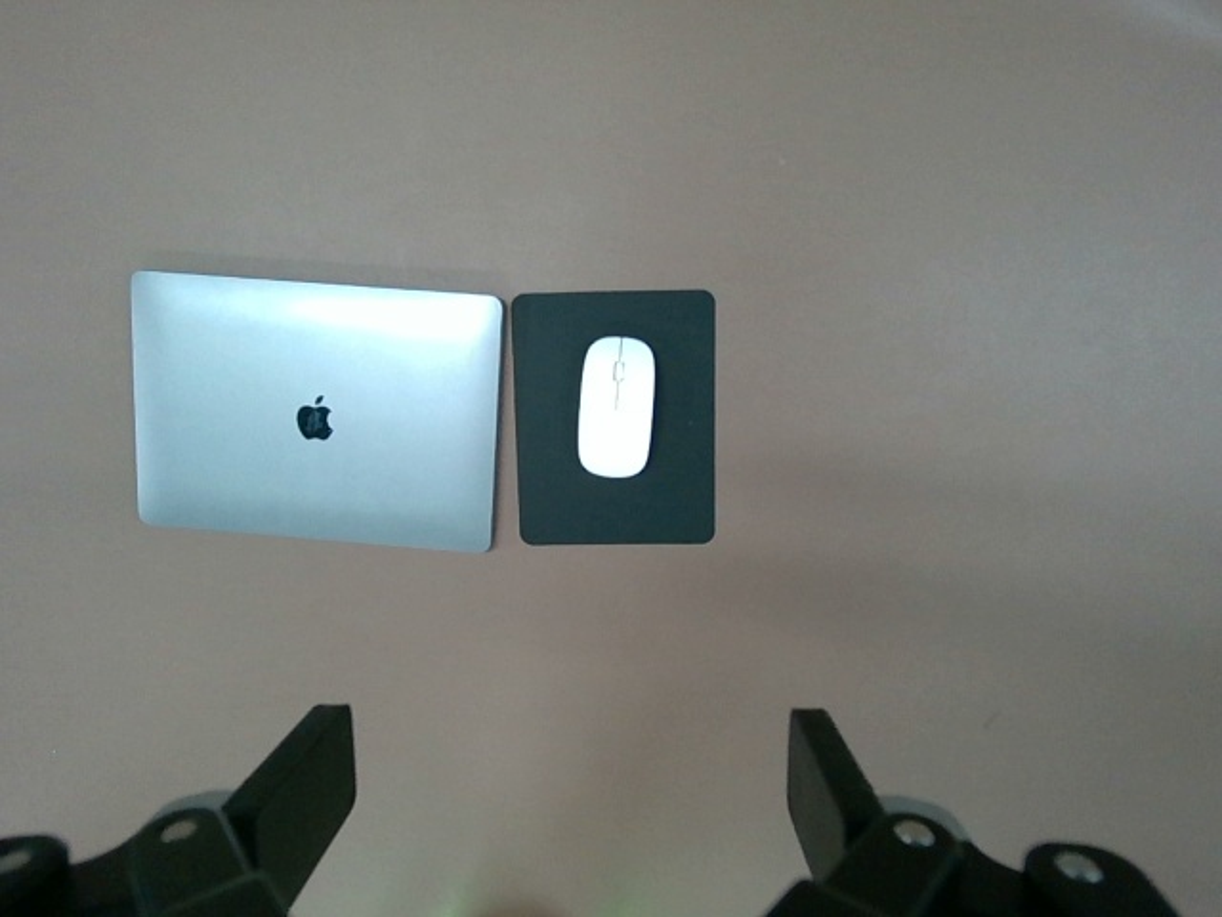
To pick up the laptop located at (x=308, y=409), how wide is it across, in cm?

21.0

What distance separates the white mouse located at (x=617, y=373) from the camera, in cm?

58.9

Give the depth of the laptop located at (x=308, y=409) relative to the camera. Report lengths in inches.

23.9

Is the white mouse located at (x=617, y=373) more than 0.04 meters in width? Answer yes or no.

Yes.

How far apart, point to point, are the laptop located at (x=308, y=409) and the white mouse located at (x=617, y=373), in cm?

25.6

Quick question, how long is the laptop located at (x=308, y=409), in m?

0.305

